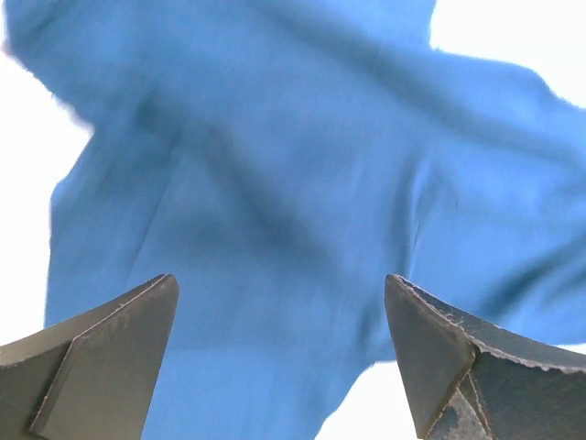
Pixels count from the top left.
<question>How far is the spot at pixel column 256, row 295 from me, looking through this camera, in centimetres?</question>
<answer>21cm</answer>
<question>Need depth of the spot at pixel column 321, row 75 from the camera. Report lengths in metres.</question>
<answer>0.19m</answer>
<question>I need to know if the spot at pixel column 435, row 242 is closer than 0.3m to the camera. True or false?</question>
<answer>true</answer>
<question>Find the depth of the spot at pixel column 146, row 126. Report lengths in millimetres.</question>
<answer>171mm</answer>
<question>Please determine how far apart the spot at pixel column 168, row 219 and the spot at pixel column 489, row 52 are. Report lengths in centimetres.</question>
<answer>21cm</answer>
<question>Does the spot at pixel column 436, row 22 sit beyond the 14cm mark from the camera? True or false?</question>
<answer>true</answer>
